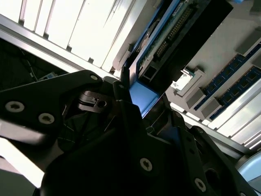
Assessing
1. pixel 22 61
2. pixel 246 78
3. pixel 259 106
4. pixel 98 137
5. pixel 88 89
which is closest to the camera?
pixel 98 137

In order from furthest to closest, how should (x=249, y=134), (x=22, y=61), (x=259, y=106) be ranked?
1. (x=22, y=61)
2. (x=249, y=134)
3. (x=259, y=106)

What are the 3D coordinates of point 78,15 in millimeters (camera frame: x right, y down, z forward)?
(-78, -122, 241)

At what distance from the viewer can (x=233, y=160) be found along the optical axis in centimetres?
37.4

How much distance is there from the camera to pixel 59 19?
0.803 feet

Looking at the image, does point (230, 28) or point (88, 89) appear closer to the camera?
point (88, 89)

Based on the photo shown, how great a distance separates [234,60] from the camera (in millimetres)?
243

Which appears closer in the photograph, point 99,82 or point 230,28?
point 99,82

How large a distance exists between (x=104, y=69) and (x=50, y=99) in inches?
8.34

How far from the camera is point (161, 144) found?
3.49 inches

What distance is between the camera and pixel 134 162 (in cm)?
6.3

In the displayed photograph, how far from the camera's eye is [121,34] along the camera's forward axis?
25.1cm

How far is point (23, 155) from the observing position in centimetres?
6.0

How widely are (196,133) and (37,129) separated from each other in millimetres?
102

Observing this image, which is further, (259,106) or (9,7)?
(259,106)

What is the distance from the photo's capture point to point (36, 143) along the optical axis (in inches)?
2.46

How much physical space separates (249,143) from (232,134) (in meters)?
0.048

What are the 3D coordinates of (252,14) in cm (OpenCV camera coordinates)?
(16.6, -11.2, 21.6)

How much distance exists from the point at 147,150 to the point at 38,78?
4.492 feet

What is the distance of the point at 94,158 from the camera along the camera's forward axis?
0.066 metres

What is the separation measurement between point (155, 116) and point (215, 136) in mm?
269

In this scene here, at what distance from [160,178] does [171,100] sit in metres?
0.234

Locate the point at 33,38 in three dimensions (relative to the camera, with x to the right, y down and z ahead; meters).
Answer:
(-0.156, -0.095, 0.260)
